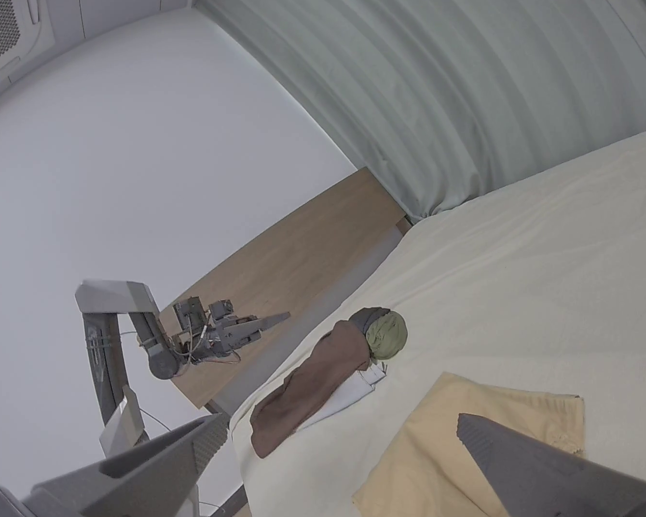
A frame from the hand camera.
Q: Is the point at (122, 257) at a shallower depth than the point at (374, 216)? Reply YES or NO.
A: YES.
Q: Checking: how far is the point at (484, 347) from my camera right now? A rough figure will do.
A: 35 centimetres.
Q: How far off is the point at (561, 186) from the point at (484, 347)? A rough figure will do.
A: 68 centimetres.
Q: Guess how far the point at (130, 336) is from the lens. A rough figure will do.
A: 84 centimetres.
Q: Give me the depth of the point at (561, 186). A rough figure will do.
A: 59 centimetres.
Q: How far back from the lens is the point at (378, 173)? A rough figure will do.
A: 148 centimetres.
